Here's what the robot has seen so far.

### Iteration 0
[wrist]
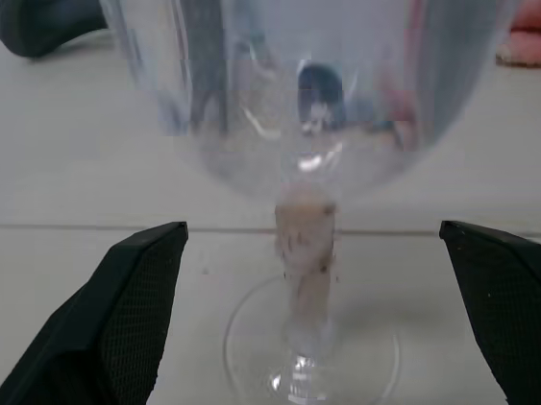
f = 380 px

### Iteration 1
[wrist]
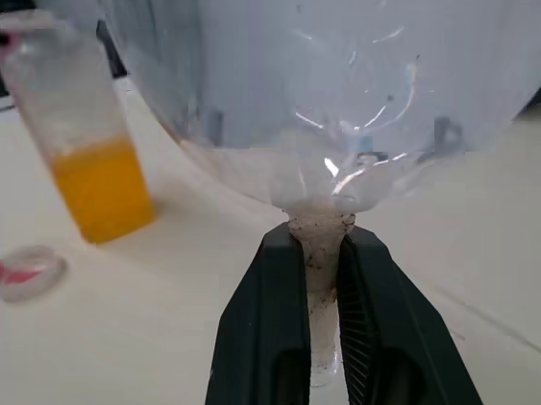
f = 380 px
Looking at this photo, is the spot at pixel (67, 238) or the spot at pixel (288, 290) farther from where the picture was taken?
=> the spot at pixel (67, 238)
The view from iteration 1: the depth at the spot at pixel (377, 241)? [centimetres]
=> 8.5 cm
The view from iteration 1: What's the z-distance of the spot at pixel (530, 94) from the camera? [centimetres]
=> 8.8 cm
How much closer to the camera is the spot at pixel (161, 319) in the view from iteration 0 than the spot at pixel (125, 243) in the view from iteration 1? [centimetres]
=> 20.3 cm
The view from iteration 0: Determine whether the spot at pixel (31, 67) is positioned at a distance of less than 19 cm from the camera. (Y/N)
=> N
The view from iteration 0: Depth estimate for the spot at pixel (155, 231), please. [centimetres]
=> 8.8 cm
